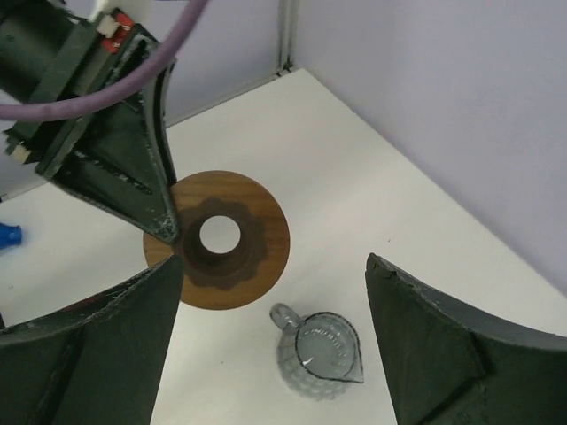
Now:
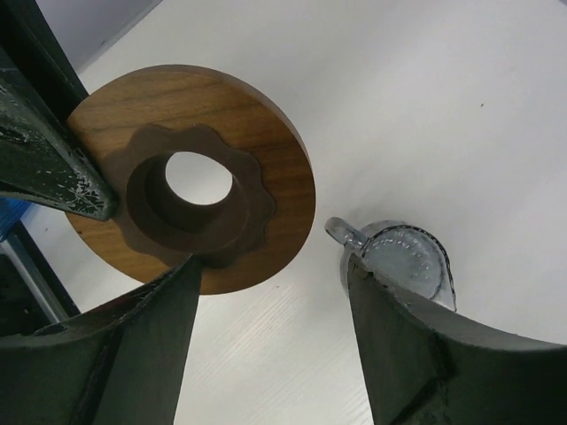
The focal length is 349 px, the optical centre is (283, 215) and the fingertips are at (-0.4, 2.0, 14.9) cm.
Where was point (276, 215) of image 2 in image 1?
[265, 259]
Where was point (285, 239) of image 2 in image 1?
[266, 276]
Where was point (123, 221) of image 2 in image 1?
[178, 248]
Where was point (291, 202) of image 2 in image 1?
[276, 252]
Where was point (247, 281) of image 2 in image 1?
[235, 302]
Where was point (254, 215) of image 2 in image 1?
[254, 257]
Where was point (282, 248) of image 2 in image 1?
[262, 282]
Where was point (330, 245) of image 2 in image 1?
[271, 333]
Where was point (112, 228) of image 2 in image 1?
[167, 252]
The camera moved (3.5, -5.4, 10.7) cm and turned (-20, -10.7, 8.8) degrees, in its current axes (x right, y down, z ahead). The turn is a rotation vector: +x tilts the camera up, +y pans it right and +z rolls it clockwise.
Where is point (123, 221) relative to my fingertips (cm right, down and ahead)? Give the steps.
Match in image 1: (178, 248)
Lens distortion: small
Without the rotation = (178, 248) rotated by (20, 10.7, -8.8) degrees = (242, 136)
Shift in x = 242 - 123 = 119 px
Pixels from centre = 242 - 283 = -41 px
Depth = (focal length * move right - pixels from centre * move ahead) / shift = (349 * 3.5 - (-41) * 10.7) / 119 = (1221.5 - (-438.7)) / 119 = 1660.2 / 119 = 14.0 cm
Right of the camera = (x - centre x) * depth / focal length = (123 - 283) * 14.0 / 349 = -6.4 cm
Down from the camera = (y - centre y) * depth / focal length = (221 - 215) * 14.0 / 349 = 0.2 cm
Offset = (right, down, depth) - fingertips = (-6.4, 0.2, 14.0) - (-0.4, 2.0, 14.9) = (-6.0, -1.8, -0.9) cm
Between the fingers? no
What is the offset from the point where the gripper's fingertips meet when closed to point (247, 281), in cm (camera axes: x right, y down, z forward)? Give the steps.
Match in image 1: (235, 302)
Lens distortion: small
Without the rotation = (235, 302) rotated by (20, 10.7, -8.8) degrees = (305, 179)
Shift in y = 179 - 281 = -102 px
Pixels from centre = 179 - 215 = -36 px
Depth = (focal length * move down - pixels from centre * move ahead) / shift = (349 * (-5.4) - (-36) * 10.7) / (-102) = (-1884.6 - (-385.2)) / (-102) = -1499.4 / (-102) = 14.7 cm
Right of the camera = (x - centre x) * depth / focal length = (247 - 283) * 14.7 / 349 = -1.5 cm
Down from the camera = (y - centre y) * depth / focal length = (281 - 215) * 14.7 / 349 = 2.8 cm
Offset = (right, down, depth) - fingertips = (-1.5, 2.8, 14.7) - (-0.4, 2.0, 14.9) = (-1.1, 0.8, -0.2) cm
Between the fingers? yes
